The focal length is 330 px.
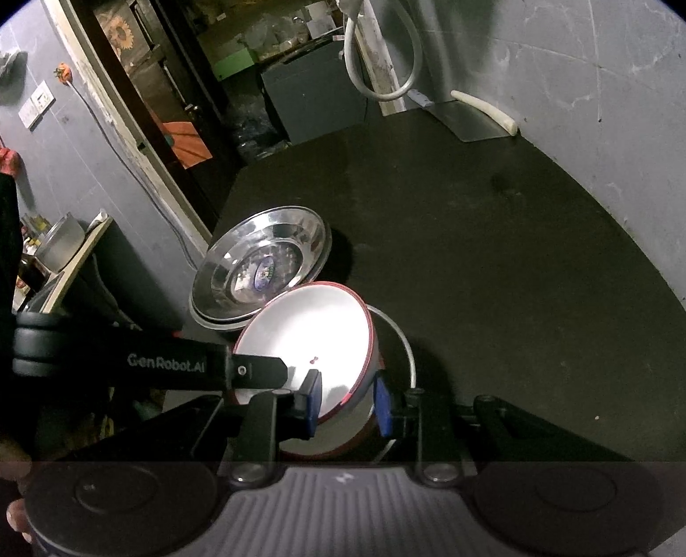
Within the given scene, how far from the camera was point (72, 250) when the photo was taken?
2.602 feet

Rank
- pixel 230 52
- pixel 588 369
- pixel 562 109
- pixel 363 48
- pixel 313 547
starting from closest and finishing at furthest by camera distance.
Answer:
pixel 313 547 → pixel 588 369 → pixel 562 109 → pixel 363 48 → pixel 230 52

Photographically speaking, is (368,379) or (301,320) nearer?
(368,379)

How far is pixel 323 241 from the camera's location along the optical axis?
30.5 cm

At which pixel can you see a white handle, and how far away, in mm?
(418, 98), 554 mm

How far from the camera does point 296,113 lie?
1107mm

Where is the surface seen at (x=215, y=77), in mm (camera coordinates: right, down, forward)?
(-746, -1195, 1573)

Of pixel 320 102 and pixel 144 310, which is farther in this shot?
pixel 144 310

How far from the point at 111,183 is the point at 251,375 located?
1.028 m

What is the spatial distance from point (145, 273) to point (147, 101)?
3.208ft

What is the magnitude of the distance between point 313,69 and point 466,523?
1.223 metres

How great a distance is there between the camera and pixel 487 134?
0.411m

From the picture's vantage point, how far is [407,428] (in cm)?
8.7

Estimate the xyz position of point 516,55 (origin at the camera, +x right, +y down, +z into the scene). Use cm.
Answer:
(21.8, -29.0, 30.6)

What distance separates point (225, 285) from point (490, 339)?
0.271 meters

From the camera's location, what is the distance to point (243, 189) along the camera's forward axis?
55.0 cm

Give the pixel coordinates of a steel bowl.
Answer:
[403, 340]

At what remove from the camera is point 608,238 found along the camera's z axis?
0.749ft

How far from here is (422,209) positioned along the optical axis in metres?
0.339

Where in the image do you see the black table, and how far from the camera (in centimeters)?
(474,256), 27.2 centimeters
